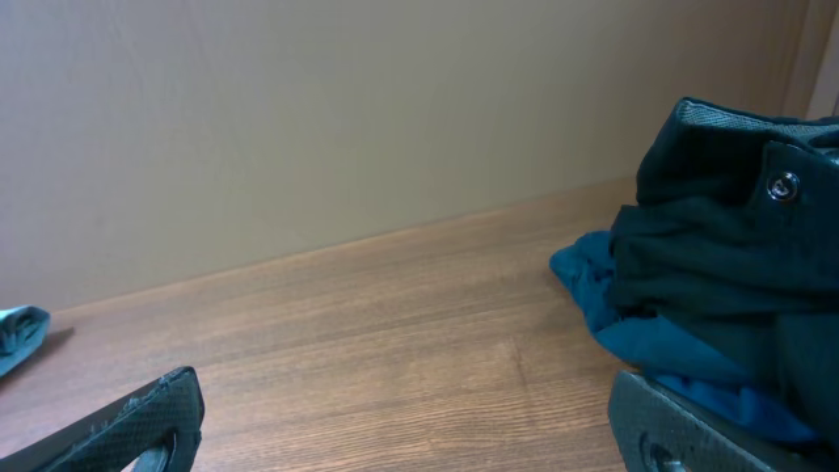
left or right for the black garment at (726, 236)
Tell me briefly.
Right, I think.

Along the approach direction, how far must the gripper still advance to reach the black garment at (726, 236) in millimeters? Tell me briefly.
Around 129 millimetres forward.

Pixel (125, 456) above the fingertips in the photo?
No.

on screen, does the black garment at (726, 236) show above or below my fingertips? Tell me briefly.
The black garment at (726, 236) appears above the fingertips in the shot.

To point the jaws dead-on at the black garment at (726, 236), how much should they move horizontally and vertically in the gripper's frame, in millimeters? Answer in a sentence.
It's 162 millimetres right and 21 millimetres down.

